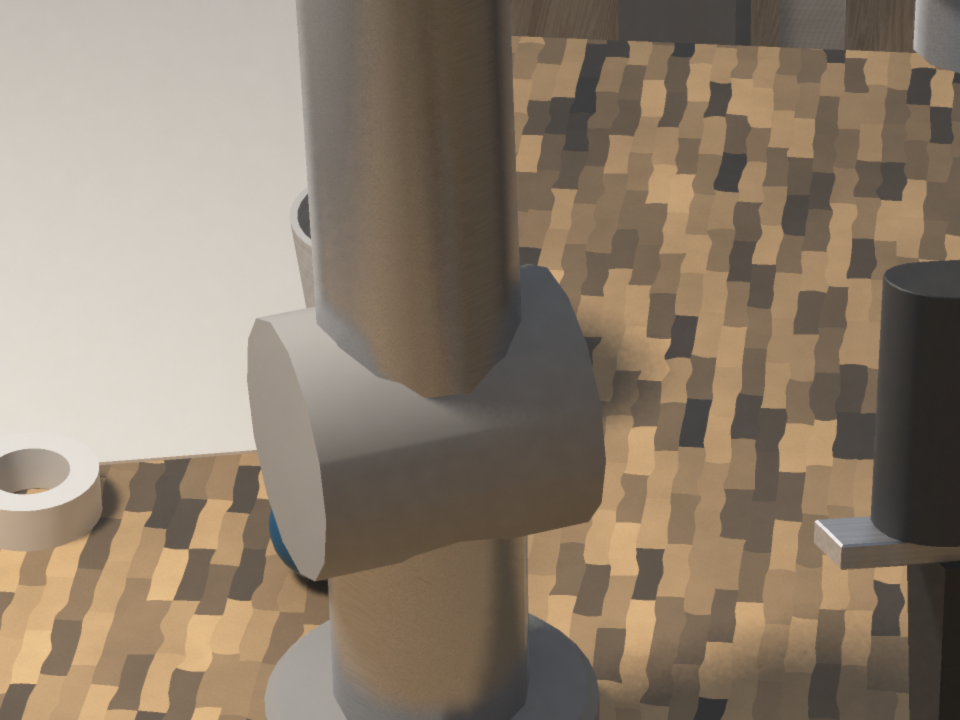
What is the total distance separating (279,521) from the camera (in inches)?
55.21

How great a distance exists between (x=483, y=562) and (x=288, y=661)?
111mm

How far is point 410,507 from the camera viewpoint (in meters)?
1.345

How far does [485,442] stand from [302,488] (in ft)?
0.211

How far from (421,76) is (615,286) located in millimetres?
463

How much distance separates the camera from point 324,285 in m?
1.340

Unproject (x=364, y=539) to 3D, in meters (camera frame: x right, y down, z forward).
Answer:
(-0.038, 0.059, 1.348)

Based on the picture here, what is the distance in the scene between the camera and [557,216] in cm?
178.7

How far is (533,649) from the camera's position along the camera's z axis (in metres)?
1.463

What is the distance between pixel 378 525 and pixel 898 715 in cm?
24.3

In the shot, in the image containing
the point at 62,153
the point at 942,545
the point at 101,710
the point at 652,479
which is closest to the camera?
the point at 942,545

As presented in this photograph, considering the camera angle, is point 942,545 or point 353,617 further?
point 353,617

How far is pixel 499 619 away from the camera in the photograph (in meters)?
1.400

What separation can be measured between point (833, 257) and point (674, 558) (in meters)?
0.234

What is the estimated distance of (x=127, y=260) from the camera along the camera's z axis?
1759 mm

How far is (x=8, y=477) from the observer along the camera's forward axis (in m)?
1.609

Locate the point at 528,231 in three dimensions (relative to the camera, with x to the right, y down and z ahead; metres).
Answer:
(0.021, -0.056, 1.776)

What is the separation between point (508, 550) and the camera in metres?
1.390

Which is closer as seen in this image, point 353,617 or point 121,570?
point 353,617

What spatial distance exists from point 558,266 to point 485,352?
16.23 inches

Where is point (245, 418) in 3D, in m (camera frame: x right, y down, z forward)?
(-0.095, 0.024, 1.654)

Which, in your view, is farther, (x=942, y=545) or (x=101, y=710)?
(x=101, y=710)

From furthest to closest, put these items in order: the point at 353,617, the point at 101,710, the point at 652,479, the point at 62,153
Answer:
the point at 62,153 → the point at 652,479 → the point at 101,710 → the point at 353,617
